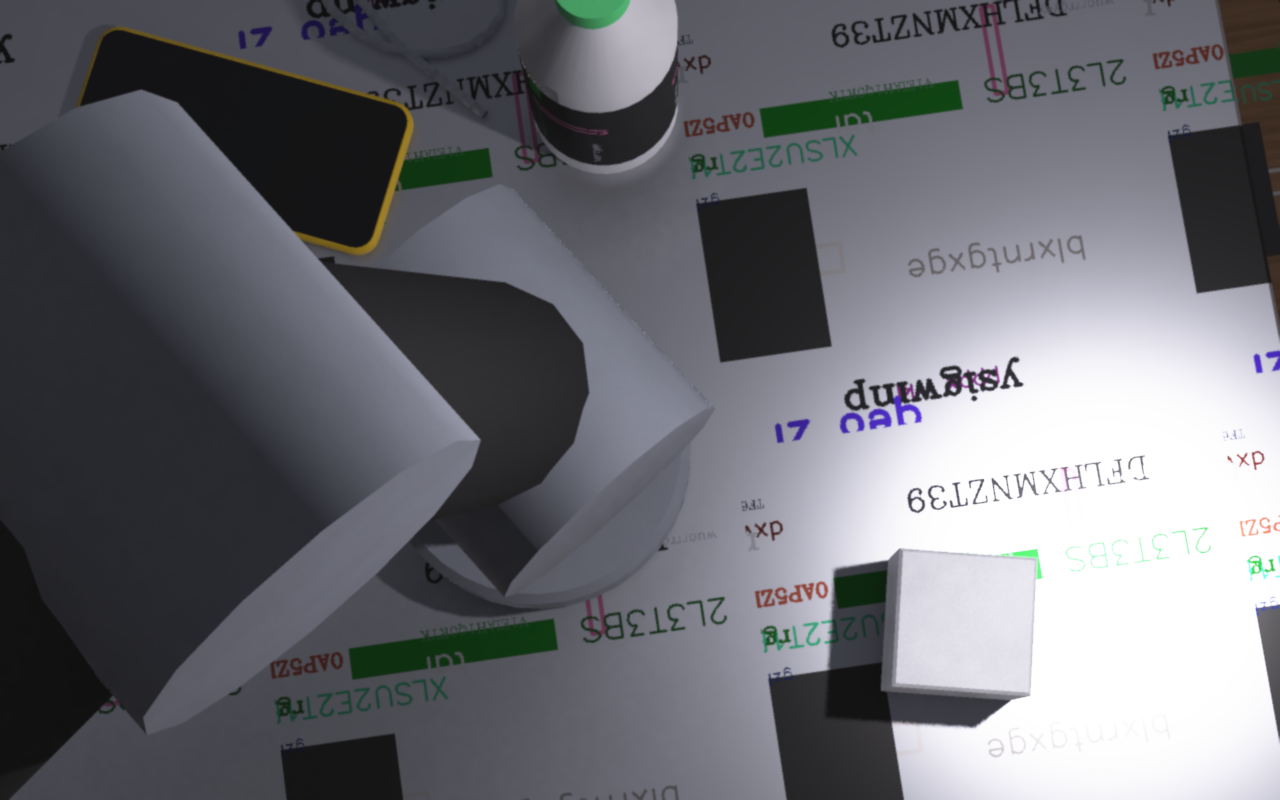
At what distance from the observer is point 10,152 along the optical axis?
1.692 feet

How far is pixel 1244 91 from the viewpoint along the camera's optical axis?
6.502 feet

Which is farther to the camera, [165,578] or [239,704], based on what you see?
[239,704]

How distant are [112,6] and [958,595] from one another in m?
0.459

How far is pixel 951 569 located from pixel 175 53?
41.1cm

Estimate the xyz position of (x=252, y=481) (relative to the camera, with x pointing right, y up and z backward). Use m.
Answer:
(-0.081, -0.017, -0.502)

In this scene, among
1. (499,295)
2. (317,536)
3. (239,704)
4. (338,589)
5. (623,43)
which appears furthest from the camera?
(239,704)

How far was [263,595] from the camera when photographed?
20.08 inches

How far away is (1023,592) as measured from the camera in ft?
3.195

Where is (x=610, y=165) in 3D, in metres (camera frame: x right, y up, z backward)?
(-0.013, 0.103, -1.048)

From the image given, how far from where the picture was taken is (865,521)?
3.399 feet

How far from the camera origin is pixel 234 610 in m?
0.500

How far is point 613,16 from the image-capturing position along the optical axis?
905 millimetres

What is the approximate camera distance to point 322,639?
1.032 metres

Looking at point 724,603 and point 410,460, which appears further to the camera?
point 724,603

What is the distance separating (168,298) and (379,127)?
0.555 m

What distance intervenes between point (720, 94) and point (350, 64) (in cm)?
16.6

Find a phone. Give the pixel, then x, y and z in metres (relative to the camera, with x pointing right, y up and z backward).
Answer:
(273, 131), at (-0.162, 0.119, -1.059)
